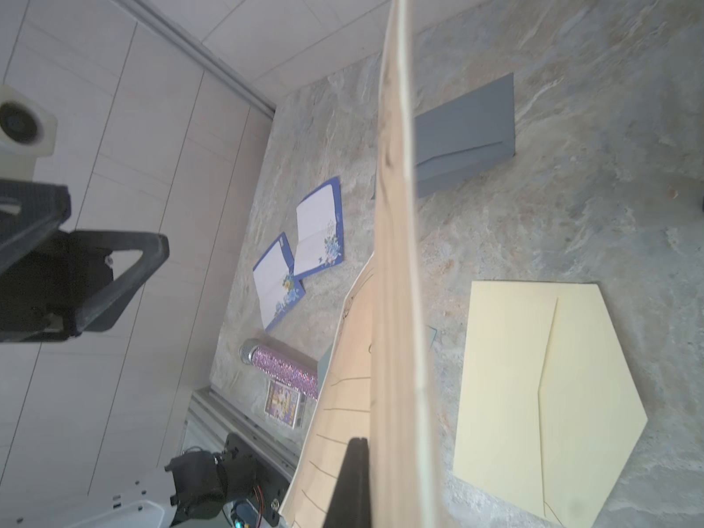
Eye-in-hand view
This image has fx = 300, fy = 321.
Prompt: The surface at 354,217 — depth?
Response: 21.3 inches

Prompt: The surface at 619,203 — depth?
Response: 11.7 inches

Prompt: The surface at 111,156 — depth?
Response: 24.9 inches

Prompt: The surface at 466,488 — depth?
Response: 12.7 inches

